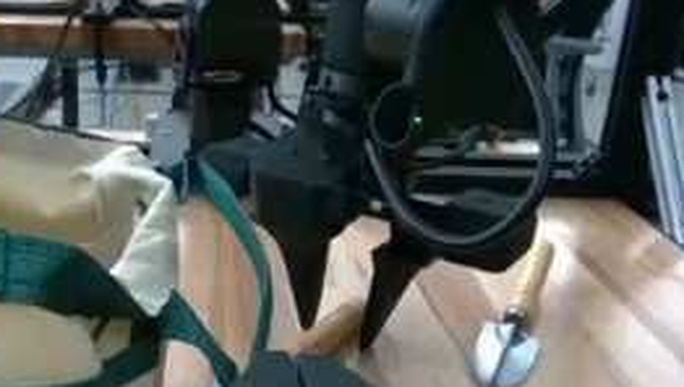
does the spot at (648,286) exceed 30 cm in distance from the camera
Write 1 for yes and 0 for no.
1
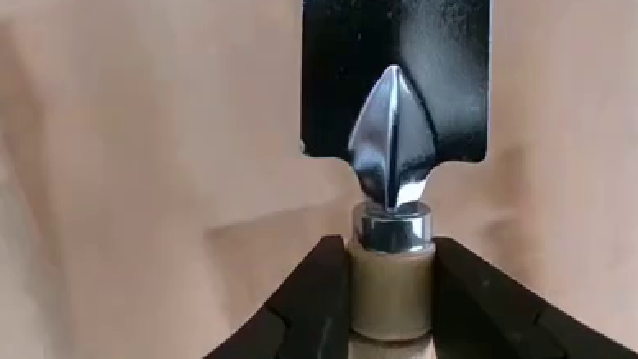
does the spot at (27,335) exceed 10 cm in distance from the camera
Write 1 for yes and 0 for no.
1
